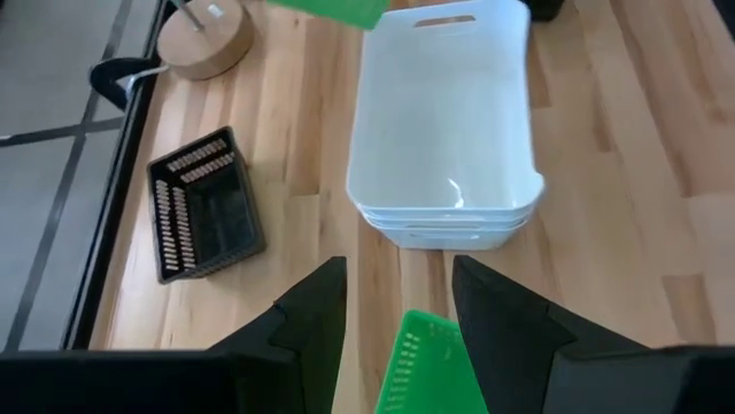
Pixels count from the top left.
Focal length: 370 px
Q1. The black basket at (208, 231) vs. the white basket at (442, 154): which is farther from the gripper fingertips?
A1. The black basket.

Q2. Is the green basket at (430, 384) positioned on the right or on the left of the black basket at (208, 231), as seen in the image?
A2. Right.

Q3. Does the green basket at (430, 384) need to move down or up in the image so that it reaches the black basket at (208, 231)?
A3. Up.

